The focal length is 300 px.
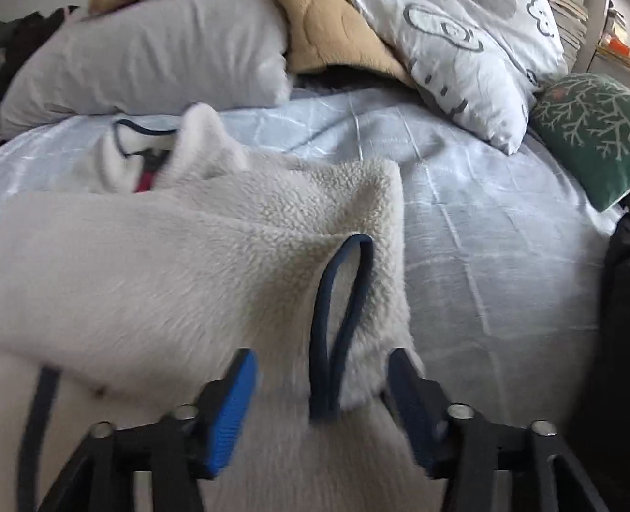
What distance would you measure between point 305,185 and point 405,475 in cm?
21.5

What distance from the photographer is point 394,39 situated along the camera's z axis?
1.108 ft

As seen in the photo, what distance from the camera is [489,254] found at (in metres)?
0.20

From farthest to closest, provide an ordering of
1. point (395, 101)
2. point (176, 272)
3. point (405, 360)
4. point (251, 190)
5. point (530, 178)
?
point (395, 101), point (530, 178), point (251, 190), point (176, 272), point (405, 360)

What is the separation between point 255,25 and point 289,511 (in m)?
0.49

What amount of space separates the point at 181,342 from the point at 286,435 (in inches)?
3.02

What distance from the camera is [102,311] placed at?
15.6 cm

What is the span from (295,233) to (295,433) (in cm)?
12.5

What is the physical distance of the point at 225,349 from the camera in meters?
0.15

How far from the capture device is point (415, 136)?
0.34 metres

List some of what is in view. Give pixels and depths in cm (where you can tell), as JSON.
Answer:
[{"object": "navy-trimmed cuff", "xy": [340, 320], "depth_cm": 14.9}, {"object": "collar", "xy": [146, 151], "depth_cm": 30.5}, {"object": "jacket", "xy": [151, 277], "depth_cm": 17.8}, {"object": "grey pillow", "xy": [151, 59], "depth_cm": 31.9}, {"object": "green cushion", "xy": [611, 127]}, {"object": "patterned pillow", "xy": [465, 36]}]

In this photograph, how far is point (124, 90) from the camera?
0.35m

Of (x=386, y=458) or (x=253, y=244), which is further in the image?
(x=253, y=244)

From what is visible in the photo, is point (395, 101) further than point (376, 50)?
Yes

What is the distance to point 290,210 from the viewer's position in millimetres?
225

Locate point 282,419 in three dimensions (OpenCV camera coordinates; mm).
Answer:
(-17, 84, 137)

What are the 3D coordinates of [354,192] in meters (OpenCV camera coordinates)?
(0.031, -0.051, 0.232)

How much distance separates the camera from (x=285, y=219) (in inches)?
8.69
